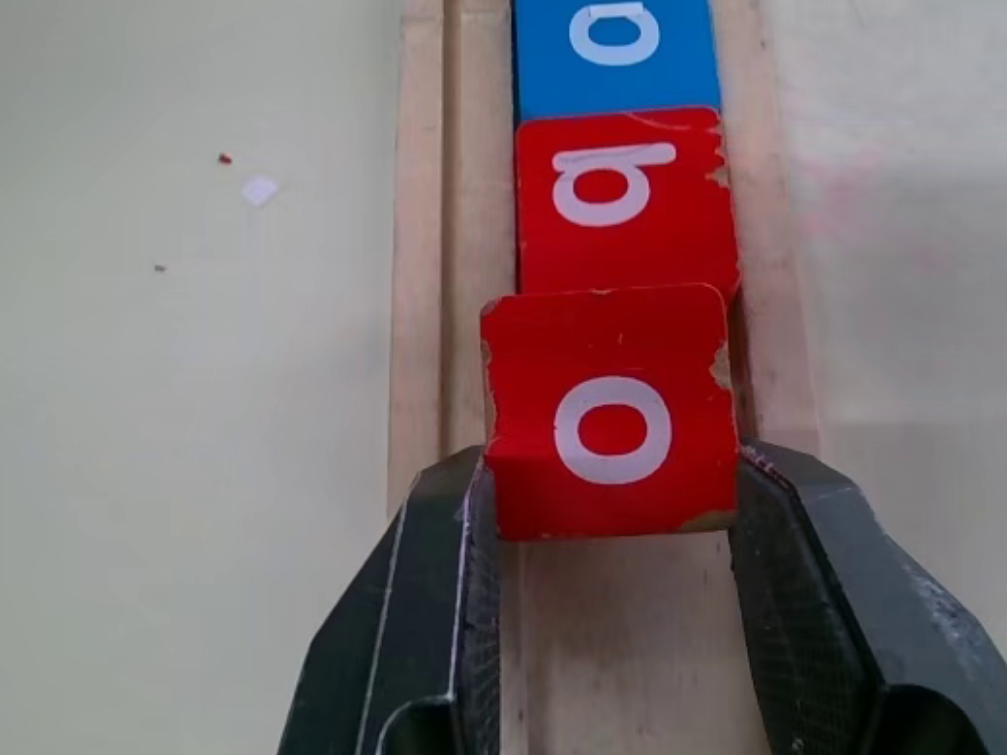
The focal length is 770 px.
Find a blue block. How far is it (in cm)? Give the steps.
Location: (647, 57)
Edge pixels: (517, 43), (711, 36)
Span in pixels = sqrt((711 - 517)^2 + (43 - 36)^2) = 194 px
Actual span ≈ 3.1 cm
Distance from the camera = focal length * actual span / span in pixels = 770 * 3.1 / 194 = 12.3 cm
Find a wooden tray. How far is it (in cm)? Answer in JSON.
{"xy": [634, 738], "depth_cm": 9.9}
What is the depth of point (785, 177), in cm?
11.8
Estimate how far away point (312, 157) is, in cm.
12.5
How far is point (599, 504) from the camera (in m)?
0.09
